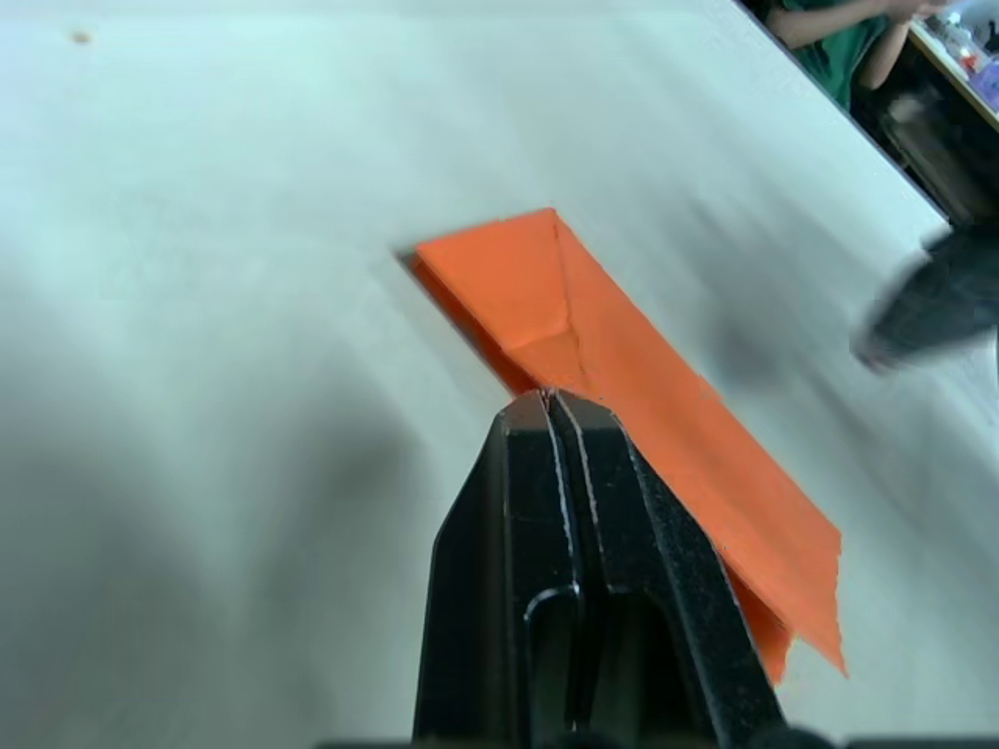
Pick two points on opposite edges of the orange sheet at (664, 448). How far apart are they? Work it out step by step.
Real size ≈ 14.1 cm
Endpoints: (471, 231), (840, 645)
Size in the image = sqrt((840 - 471)^2 + (645 - 231)^2) = 555 px
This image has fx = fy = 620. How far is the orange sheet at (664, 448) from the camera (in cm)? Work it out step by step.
Depth = focal length * real size / size in the image = 620 * 14.1 / 555 = 15.8 cm
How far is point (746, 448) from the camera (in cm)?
17.6
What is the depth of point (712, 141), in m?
0.298
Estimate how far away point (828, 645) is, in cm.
14.9
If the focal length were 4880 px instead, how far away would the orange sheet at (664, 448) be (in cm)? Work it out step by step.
Depth = focal length * real size / size in the image = 4880 * 14.1 / 555 = 124.0 cm
